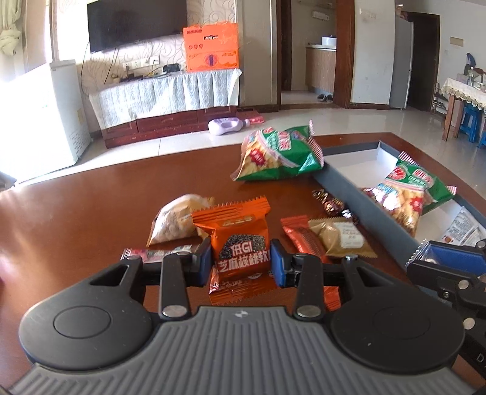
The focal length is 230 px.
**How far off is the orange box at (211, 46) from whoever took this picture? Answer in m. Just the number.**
1.468

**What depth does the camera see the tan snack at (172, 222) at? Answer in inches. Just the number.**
9.4

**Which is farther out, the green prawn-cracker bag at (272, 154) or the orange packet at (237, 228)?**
green prawn-cracker bag

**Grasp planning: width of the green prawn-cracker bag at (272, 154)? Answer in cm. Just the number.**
8.0

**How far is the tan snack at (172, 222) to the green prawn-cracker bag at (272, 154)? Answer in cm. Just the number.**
17.1

